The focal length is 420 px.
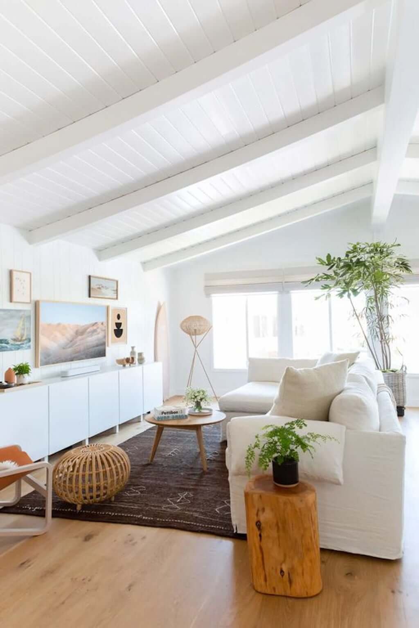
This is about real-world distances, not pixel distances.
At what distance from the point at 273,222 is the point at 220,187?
1791 mm

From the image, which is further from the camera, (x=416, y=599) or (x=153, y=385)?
(x=153, y=385)

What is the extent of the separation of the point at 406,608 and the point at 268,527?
0.64m

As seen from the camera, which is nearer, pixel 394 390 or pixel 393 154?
pixel 393 154

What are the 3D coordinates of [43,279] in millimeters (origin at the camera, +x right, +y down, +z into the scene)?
(-1695, -354, 4316)

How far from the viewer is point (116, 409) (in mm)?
4863

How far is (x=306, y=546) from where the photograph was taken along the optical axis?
6.17ft

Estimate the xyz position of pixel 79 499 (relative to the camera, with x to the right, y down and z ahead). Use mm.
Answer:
(-854, 1219, 2770)

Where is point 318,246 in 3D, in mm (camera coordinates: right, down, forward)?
(1685, -1044, 6535)

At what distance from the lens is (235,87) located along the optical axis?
2824mm

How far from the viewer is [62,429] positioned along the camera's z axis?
3943mm

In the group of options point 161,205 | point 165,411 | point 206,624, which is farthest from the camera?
point 161,205

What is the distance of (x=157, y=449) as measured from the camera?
415 cm

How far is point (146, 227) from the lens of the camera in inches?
193

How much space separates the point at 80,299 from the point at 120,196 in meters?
1.54

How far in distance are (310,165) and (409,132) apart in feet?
4.07

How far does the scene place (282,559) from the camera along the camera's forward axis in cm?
189

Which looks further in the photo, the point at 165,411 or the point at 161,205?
the point at 161,205

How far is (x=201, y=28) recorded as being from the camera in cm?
215

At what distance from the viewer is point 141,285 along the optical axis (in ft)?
20.8

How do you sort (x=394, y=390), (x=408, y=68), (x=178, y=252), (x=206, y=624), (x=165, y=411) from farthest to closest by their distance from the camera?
(x=178, y=252) > (x=394, y=390) > (x=165, y=411) > (x=408, y=68) > (x=206, y=624)

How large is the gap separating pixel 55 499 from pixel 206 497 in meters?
1.07

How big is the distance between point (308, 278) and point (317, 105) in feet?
11.7
